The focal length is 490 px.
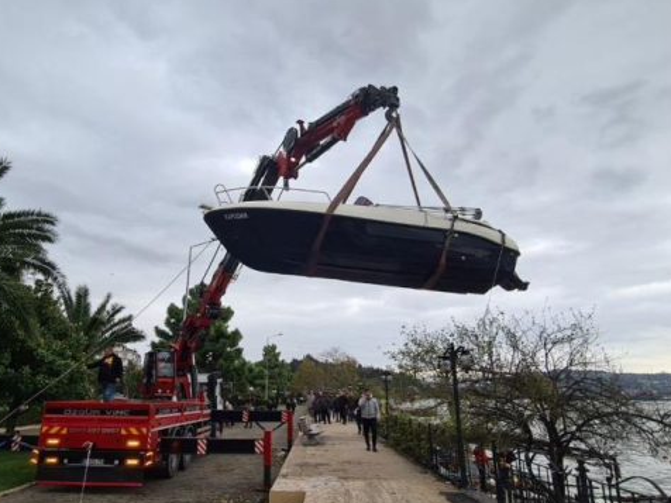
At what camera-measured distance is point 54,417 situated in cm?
869

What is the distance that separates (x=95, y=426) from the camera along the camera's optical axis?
338 inches

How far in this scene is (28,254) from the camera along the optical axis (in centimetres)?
1108

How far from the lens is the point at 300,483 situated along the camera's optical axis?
356 inches

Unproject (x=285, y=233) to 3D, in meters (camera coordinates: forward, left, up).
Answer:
(6.95, 0.75, 0.24)

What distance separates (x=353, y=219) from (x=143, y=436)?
18.9 feet

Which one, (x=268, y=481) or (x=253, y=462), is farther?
(x=253, y=462)

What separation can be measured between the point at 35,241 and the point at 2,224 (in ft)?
3.19

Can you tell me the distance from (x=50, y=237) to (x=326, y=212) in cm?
875

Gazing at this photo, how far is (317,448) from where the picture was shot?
1498 cm

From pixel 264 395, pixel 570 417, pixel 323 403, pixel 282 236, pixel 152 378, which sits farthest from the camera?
pixel 264 395

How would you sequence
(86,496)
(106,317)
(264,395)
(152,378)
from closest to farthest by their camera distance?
1. (86,496)
2. (152,378)
3. (106,317)
4. (264,395)

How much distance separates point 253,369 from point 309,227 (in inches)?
1532

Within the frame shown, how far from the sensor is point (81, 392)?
45.7 ft

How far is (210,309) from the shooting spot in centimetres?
1369

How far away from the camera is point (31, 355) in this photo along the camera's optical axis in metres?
12.6

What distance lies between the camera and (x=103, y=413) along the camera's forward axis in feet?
29.0

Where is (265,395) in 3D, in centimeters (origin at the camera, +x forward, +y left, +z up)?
(4036, 609, -1235)

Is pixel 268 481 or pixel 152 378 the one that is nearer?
pixel 268 481

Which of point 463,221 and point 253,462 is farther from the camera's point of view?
point 253,462

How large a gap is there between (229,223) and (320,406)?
2349 centimetres

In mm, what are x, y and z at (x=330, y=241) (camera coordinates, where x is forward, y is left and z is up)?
(6919, 106, 118)

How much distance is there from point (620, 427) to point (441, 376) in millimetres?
4237
